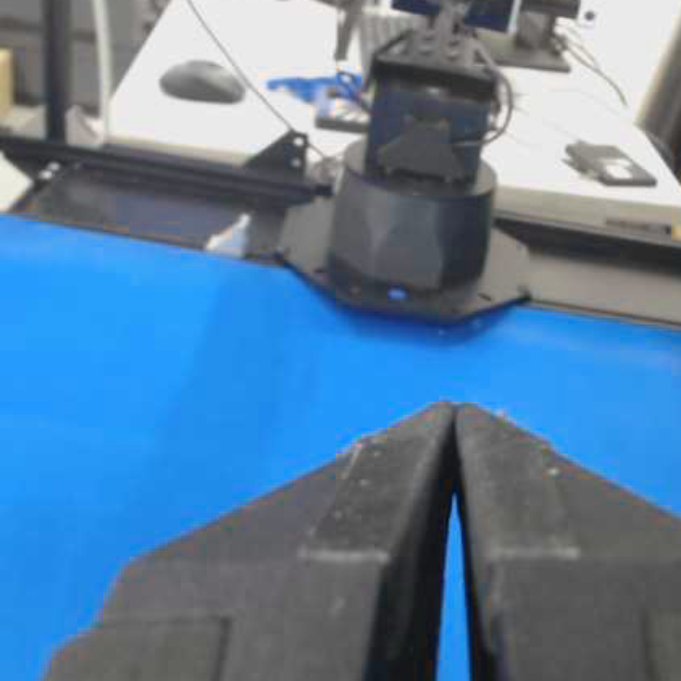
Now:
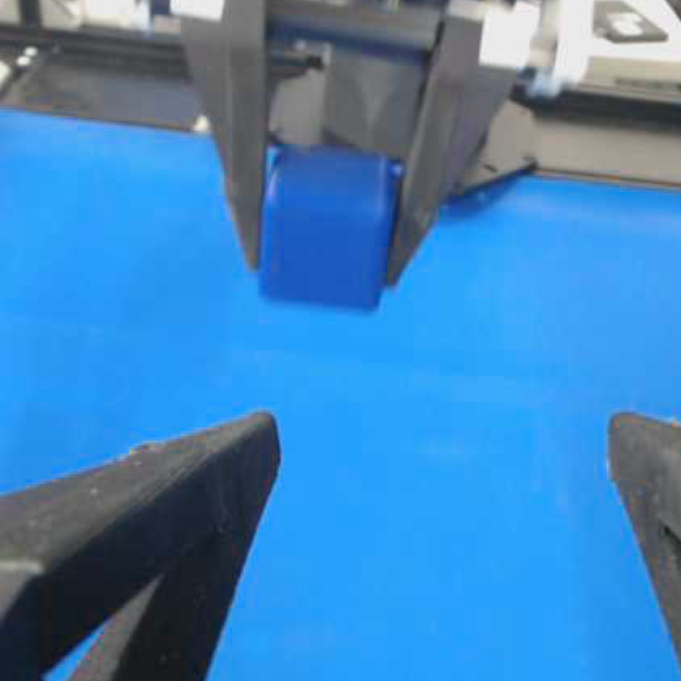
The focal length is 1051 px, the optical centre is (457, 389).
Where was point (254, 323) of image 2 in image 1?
[253, 433]
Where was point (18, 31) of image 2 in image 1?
[43, 147]
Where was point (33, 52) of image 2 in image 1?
[56, 167]
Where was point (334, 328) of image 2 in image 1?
[330, 442]
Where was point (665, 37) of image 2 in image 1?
[654, 183]
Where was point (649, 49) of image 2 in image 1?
[638, 192]
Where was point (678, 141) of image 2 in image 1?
[664, 280]
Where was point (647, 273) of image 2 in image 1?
[632, 404]
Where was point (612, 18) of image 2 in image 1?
[604, 162]
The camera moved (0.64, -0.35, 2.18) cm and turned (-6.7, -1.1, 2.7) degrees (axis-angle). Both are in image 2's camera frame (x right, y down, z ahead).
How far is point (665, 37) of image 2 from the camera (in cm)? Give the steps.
Same point in image 1: (654, 183)
Lens distortion: small
With the camera's turn undone = (654, 183) rotated by (6.7, 1.1, -2.7) degrees = (668, 41)
Shift in y = 41 - 37 = 4 px, too small to triangulate
Estimated depth ≈ 110.5 cm
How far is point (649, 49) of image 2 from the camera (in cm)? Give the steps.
Same point in image 1: (638, 192)
Lens distortion: small
With the camera's turn undone = (638, 192) rotated by (6.7, 1.1, -2.7) degrees = (652, 51)
Shift in x = 652 - 649 = 3 px, too small to triangulate
Estimated depth ≈ 108.1 cm
